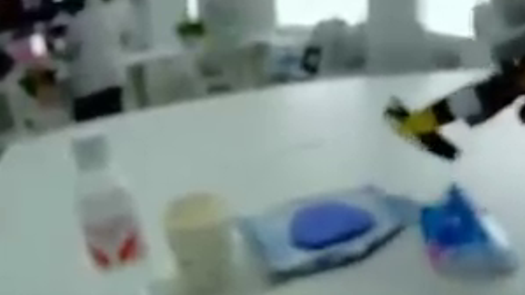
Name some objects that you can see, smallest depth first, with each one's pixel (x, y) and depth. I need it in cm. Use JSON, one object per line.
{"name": "blue plastic packet", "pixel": [459, 237], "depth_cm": 40.0}
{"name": "blue wet wipes pack", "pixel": [322, 232], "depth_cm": 43.5}
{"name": "green potted plant", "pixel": [192, 30], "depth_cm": 351.3}

